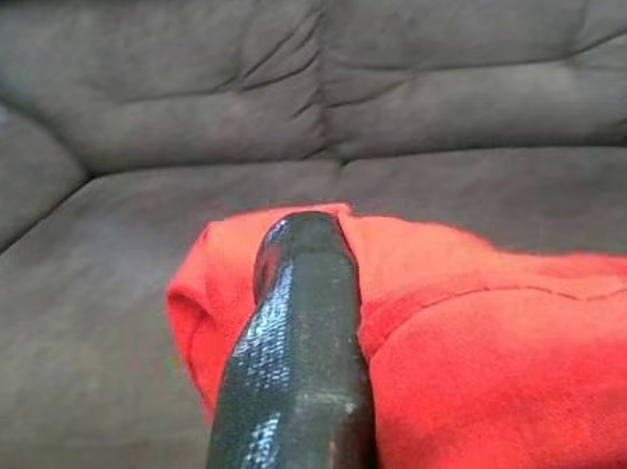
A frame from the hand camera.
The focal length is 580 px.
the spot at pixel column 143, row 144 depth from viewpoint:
978mm
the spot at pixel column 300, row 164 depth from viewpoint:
930mm
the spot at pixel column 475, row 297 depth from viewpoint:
61mm
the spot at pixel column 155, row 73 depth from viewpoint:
946mm
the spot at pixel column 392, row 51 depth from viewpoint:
865mm
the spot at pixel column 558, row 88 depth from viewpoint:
819mm
